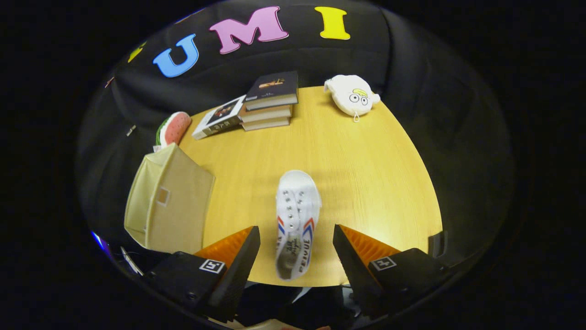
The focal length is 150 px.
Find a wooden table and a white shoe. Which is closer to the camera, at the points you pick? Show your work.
Wooden table: pixel (366, 183), depth ≈ 30.2 cm
White shoe: pixel (296, 220), depth ≈ 24.6 cm
Depths: 24.6 < 30.2
Closer to the camera: white shoe
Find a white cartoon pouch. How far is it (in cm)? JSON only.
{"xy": [352, 95], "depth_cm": 37.5}
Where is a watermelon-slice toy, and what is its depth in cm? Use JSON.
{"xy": [174, 128], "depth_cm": 50.4}
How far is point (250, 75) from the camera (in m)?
0.604
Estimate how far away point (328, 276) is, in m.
0.216
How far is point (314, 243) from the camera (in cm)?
26.1
